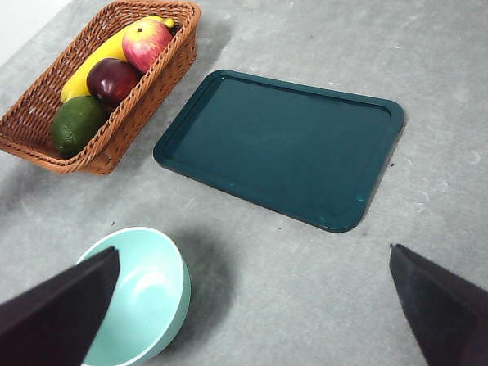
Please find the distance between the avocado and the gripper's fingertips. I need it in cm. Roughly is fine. 40 cm
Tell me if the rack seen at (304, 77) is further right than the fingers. There isn't a rack in this view.
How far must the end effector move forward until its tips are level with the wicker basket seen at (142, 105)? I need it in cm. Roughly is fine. 35 cm
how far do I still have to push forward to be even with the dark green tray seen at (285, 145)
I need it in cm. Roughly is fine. 29 cm
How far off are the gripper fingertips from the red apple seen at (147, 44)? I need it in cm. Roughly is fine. 43 cm
